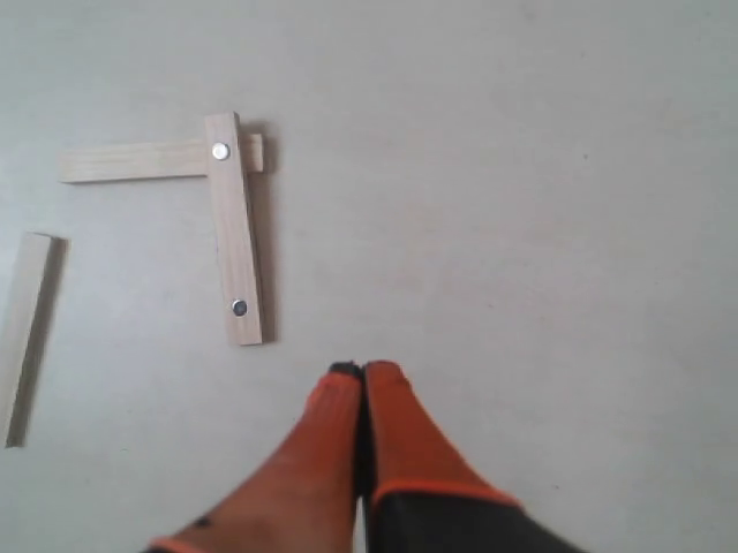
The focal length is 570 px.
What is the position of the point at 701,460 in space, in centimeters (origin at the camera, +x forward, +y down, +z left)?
(23.9, 8.6, -13.9)

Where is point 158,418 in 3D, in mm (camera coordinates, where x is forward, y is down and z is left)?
(283, 82, 103)

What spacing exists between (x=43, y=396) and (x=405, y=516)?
11.38 inches

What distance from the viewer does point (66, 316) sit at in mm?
295

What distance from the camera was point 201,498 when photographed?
0.277m

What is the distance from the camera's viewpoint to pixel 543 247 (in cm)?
25.5

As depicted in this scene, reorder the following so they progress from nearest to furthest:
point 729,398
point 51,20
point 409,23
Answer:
point 729,398 → point 409,23 → point 51,20

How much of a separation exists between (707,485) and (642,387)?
0.046 metres

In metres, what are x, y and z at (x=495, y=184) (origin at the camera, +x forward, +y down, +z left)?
(0.261, -0.031, -0.059)

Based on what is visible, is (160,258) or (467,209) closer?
(467,209)

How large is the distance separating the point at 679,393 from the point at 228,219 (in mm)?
213

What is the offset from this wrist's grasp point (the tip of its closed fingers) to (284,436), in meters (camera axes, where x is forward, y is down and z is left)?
(0.151, 0.055, 0.039)

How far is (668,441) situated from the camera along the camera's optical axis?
24.1cm

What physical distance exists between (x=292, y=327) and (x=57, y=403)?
130mm

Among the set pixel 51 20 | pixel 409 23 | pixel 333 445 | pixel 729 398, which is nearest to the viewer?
pixel 333 445

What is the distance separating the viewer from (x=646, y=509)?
0.791 ft

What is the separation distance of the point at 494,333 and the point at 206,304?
0.139 metres

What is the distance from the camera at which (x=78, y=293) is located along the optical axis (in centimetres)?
29.5

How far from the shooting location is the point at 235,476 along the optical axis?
274 millimetres

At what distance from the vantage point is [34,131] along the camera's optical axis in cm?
30.5

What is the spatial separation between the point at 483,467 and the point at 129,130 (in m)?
0.239

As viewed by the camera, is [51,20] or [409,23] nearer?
[409,23]

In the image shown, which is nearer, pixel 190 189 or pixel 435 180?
pixel 435 180

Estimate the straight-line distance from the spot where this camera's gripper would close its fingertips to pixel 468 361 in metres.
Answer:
0.147

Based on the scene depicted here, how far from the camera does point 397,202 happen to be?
268 millimetres

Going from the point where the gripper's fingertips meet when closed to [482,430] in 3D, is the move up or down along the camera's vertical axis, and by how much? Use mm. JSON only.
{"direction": "down", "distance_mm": 47}

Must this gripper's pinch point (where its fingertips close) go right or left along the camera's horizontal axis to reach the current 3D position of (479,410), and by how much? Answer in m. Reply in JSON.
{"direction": "right", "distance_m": 0.051}
